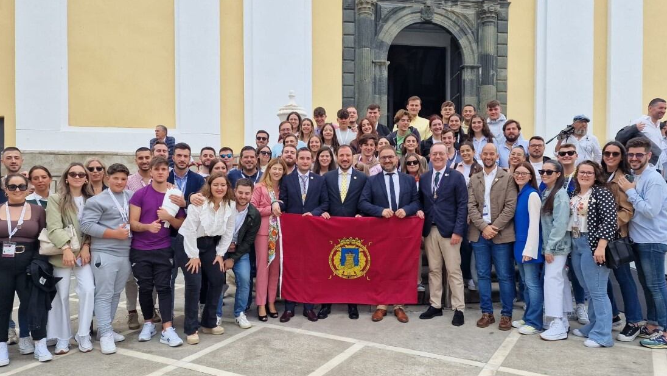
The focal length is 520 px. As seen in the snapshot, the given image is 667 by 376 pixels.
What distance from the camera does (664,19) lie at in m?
14.7

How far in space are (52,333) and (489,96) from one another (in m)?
12.3

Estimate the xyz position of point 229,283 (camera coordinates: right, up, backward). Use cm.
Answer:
(-157, -144, -788)

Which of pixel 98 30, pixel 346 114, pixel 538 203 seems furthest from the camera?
pixel 98 30

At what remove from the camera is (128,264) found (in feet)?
17.3

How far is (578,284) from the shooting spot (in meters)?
5.94

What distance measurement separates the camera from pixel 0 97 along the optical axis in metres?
13.3

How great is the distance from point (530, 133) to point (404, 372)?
11791 millimetres

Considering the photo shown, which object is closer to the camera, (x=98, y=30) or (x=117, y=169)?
(x=117, y=169)

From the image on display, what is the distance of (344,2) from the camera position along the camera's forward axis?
13.8m

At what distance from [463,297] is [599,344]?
1.42 m

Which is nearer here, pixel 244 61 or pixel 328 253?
pixel 328 253

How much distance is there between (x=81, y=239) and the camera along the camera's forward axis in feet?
16.5

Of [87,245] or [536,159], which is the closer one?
[87,245]

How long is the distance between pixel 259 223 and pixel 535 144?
369cm

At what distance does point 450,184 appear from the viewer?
6012 millimetres

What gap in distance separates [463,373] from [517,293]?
9.08ft

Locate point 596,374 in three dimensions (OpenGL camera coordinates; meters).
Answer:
(2.24, -1.58, -4.47)

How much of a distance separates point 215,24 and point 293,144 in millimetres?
7534

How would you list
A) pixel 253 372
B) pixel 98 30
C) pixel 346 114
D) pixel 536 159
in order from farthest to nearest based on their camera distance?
pixel 98 30 > pixel 346 114 > pixel 536 159 > pixel 253 372

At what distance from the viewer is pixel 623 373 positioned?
14.7 feet

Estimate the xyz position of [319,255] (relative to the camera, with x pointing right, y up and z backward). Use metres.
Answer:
(-0.17, -0.82, -6.33)

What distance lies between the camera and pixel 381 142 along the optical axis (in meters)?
7.02
